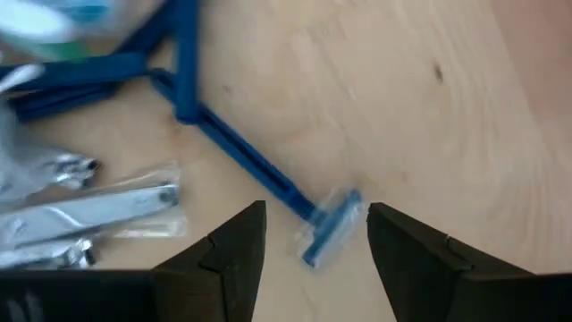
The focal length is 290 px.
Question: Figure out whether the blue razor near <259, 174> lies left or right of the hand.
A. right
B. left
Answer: B

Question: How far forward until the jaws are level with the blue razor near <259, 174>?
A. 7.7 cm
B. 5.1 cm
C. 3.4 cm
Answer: C

